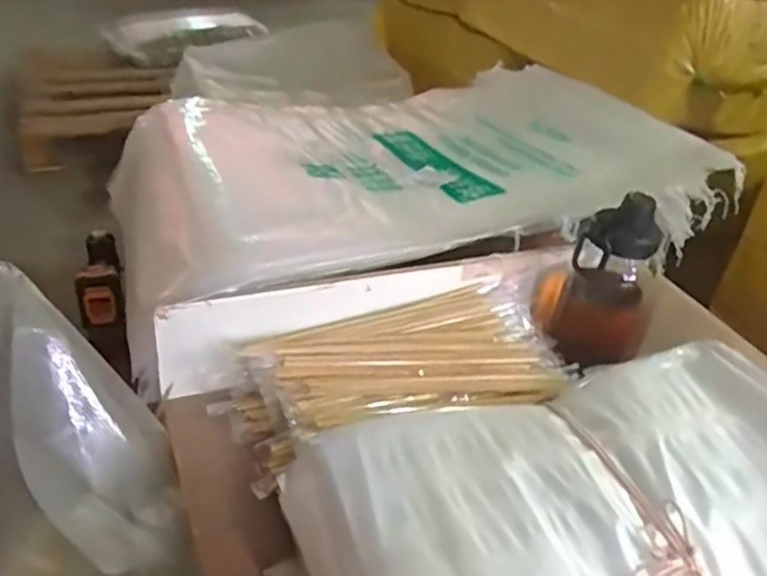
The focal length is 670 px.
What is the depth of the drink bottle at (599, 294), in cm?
66.7
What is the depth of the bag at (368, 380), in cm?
63.2
